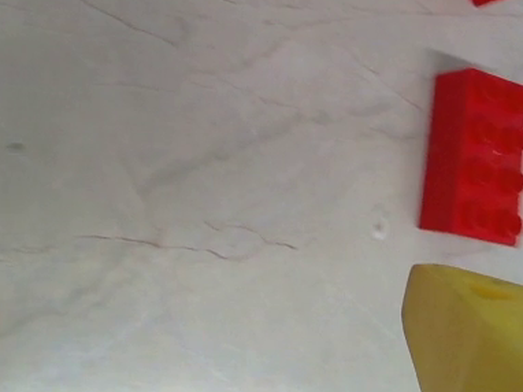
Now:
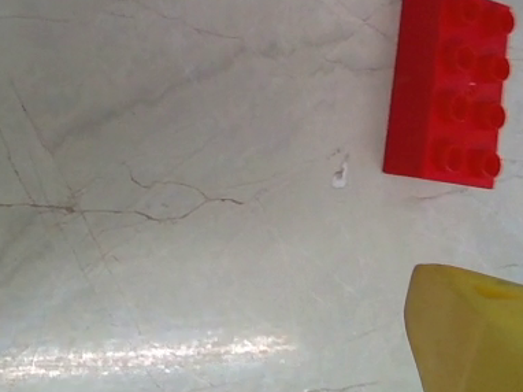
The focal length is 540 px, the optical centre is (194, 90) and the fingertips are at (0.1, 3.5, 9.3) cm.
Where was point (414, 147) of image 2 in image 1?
[445, 206]
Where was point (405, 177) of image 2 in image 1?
[438, 233]
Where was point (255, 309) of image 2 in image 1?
[306, 344]
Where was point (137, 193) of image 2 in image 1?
[209, 234]
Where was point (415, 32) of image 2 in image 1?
[446, 106]
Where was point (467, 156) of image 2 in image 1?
[492, 216]
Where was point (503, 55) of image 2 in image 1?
[522, 129]
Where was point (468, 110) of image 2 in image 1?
[493, 175]
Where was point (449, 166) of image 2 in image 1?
[476, 224]
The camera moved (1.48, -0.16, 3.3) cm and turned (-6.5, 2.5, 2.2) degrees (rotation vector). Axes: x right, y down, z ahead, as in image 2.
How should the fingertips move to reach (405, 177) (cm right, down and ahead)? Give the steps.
Match in image 1: (438, 233)
Lens distortion: small
With the camera's turn undone = (438, 233) rotated by (6.5, -2.5, -2.2) degrees = (409, 159)
Parallax in y = 159 - 177 = -18 px
Pixels from centre = 159 - 90 = 69 px
Depth = (focal length · move down - pixels from centre · move ahead) / parallax = (540 · (-0.16) - 69 · 3.3) / (-18) = (-86.4 - 227.7) / (-18) = -314.1 / (-18) = 17.5 cm
Right of the camera = (x - centre x) · depth / focal length = (405 - 194) · 17.5 / 540 = 6.8 cm
Down from the camera = (y - centre y) · depth / focal length = (177 - 90) · 17.5 / 540 = 2.8 cm
From the fingertips = (right, down, depth) - fingertips = (6.8, 2.8, 17.5) - (0.1, 3.5, 9.3) = (6.7, -0.7, 8.2) cm
If I closed now, would that point be between the fingertips? no
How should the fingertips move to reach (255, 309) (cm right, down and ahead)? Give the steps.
Match in image 1: (306, 344)
Lens distortion: small
With the camera's turn undone = (306, 344) rotated by (6.5, -2.5, -2.2) degrees = (285, 267)
Parallax in y = 267 - 309 = -42 px
Pixels from centre = 267 - 90 = 177 px
Depth = (focal length · move down - pixels from centre · move ahead) / parallax = (540 · (-0.16) - 177 · 3.3) / (-42) = (-86.4 - 584.1) / (-42) = -670.5 / (-42) = 16.0 cm
Right of the camera = (x - centre x) · depth / focal length = (255 - 194) · 16.0 / 540 = 1.8 cm
Down from the camera = (y - centre y) · depth / focal length = (309 - 90) · 16.0 / 540 = 6.5 cm
From the fingertips = (right, down, depth) - fingertips = (1.8, 6.5, 16.0) - (0.1, 3.5, 9.3) = (1.7, 3.0, 6.7) cm
If I closed now, would that point be between the fingertips? no
